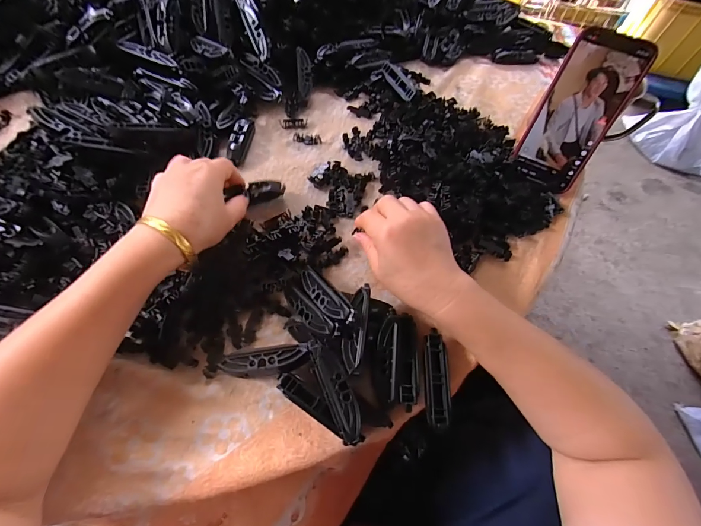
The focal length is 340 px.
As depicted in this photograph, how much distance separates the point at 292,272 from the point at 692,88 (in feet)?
4.572

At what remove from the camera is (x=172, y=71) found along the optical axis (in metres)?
0.407

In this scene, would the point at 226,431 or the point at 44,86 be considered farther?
the point at 44,86

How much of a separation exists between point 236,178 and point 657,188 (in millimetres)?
1375

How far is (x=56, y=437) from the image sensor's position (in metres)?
0.234

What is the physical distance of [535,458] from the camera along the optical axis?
31.2 centimetres

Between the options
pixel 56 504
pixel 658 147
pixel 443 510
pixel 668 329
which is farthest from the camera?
pixel 658 147

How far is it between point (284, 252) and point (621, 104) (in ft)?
1.222

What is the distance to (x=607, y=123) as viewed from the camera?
35.1 cm

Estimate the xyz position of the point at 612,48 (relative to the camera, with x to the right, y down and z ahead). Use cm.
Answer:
(25.6, -20.9, 32.8)

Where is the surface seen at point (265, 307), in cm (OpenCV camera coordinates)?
(-8.1, 4.3, 31.9)

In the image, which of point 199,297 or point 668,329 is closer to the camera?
point 199,297

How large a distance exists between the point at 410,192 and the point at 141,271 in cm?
26.8

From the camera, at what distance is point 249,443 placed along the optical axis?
267 millimetres

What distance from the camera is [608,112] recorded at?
1.139 ft

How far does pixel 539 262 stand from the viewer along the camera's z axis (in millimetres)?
359

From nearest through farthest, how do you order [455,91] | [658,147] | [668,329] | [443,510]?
[443,510], [455,91], [668,329], [658,147]

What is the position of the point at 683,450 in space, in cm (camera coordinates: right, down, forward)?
(96.2, 54.2, 96.9)

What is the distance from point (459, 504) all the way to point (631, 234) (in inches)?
43.70

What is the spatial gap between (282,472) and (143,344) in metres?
0.160

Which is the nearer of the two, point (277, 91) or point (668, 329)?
point (277, 91)

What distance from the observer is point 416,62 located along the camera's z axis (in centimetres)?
49.4

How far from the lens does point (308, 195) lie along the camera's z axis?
1.254 feet
